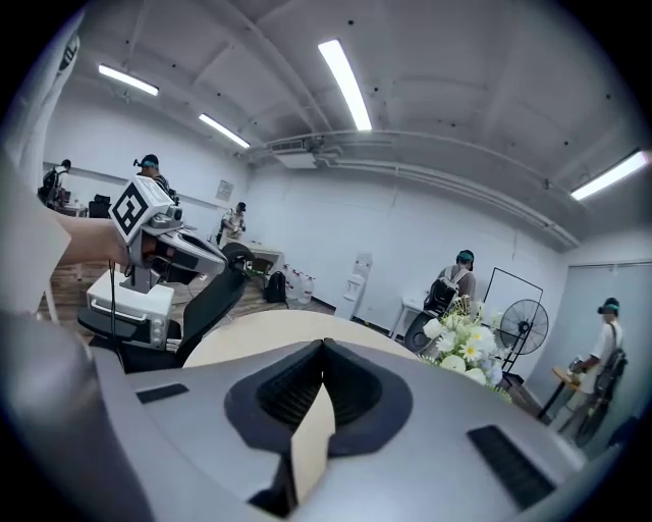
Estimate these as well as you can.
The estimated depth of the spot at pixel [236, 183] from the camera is 3.83 meters.
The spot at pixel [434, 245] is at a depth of 2.31 meters.
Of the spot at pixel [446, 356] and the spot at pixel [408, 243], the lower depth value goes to the spot at pixel [446, 356].
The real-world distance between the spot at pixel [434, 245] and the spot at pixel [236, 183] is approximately 5.14 meters.
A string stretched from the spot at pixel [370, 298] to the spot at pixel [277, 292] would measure 1.67 meters.
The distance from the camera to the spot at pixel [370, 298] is 2.75 meters.
